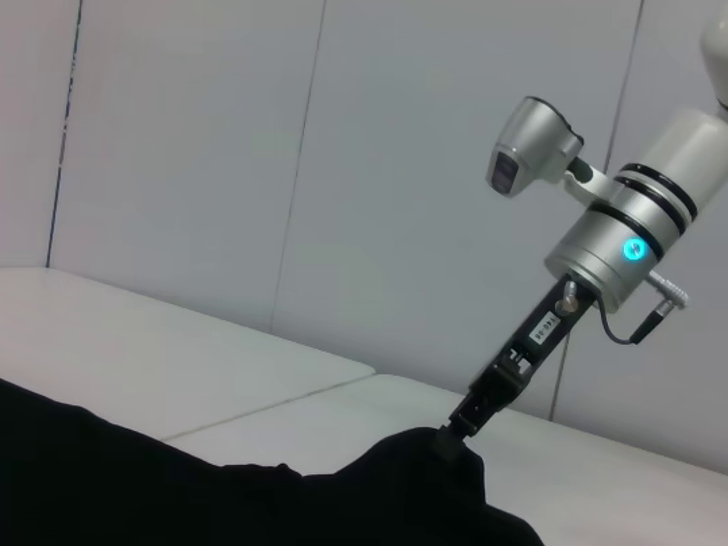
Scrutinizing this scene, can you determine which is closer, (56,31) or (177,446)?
(177,446)

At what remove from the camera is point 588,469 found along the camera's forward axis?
0.742 meters

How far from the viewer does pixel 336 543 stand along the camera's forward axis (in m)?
0.482

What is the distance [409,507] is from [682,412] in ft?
1.351

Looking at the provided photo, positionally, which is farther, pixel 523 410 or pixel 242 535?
pixel 523 410

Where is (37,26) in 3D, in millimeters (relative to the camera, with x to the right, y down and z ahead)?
(-415, -313, 1037)

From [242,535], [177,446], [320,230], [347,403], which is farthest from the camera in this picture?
[320,230]

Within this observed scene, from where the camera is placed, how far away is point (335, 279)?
977mm

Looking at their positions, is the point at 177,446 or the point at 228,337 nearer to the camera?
the point at 177,446

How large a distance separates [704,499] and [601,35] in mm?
449

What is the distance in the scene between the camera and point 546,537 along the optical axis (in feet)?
1.886

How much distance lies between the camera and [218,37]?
40.06 inches

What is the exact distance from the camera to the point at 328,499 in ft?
1.741

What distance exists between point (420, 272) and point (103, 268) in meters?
0.457

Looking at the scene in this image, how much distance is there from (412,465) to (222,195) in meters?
0.566

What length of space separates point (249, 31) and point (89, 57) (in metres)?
0.246

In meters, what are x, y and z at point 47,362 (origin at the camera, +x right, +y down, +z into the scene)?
(-0.285, 0.081, 0.736)

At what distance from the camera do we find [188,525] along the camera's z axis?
0.475 meters

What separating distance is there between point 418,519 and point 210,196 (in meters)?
0.615

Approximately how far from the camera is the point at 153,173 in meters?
1.070

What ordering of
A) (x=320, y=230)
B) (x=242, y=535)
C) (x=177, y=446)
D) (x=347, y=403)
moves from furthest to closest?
(x=320, y=230), (x=347, y=403), (x=177, y=446), (x=242, y=535)

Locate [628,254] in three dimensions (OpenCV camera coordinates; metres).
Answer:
(0.166, -0.012, 0.529)

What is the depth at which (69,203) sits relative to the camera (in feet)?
3.699
